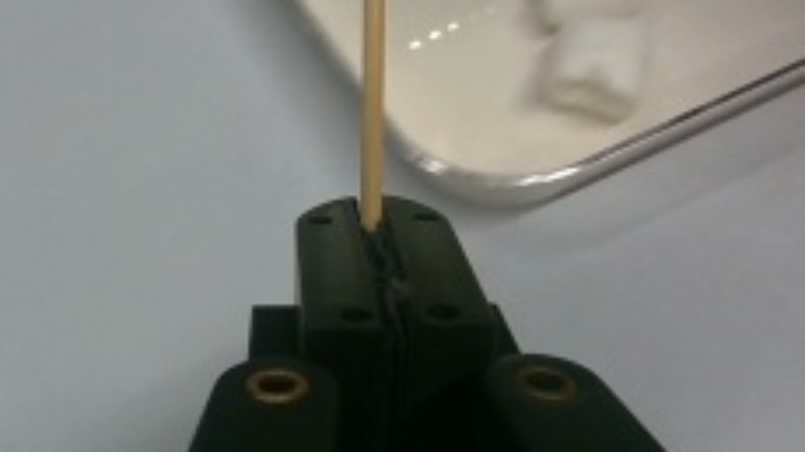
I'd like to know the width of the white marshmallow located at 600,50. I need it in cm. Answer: 2.1 cm.
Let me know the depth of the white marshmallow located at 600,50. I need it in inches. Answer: 7.1 in.
